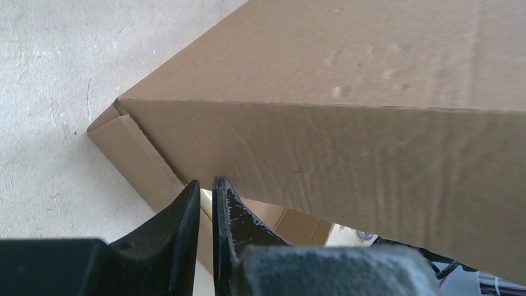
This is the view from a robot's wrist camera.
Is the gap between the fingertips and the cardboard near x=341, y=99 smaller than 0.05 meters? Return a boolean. false
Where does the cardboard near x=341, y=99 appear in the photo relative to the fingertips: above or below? above
